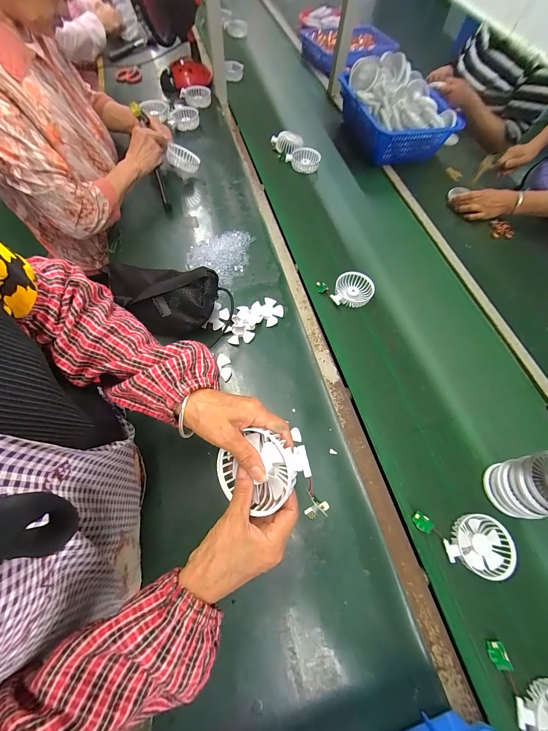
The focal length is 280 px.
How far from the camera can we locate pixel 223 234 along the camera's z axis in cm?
70.3

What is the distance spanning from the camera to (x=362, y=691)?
0.396 m

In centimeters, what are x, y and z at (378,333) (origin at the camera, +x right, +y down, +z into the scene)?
(23.2, -7.2, 61.8)

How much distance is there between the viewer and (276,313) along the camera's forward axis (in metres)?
0.626

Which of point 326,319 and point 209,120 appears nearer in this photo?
point 326,319

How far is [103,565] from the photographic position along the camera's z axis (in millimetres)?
288

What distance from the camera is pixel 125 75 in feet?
3.325

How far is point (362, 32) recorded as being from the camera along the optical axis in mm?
873

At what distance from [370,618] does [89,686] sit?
0.381 m

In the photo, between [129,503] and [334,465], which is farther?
[334,465]

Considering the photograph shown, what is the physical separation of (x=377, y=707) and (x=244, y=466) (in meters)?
0.415

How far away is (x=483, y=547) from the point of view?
17.76 inches

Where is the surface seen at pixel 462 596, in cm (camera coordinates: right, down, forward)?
(29.6, 36.3, 43.9)

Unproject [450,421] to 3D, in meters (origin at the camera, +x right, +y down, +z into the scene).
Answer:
(0.350, 0.110, 0.553)

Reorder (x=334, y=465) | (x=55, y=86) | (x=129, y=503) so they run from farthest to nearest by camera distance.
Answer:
(x=55, y=86) > (x=334, y=465) > (x=129, y=503)

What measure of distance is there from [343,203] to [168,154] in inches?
19.24

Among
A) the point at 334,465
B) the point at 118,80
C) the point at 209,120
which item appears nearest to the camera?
the point at 334,465

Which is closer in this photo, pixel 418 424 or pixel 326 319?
pixel 418 424

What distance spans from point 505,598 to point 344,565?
0.245m

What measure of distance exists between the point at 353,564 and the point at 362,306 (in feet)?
1.646

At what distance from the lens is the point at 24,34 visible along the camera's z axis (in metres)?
0.541

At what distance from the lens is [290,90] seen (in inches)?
45.18

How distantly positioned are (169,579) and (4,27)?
92.4cm
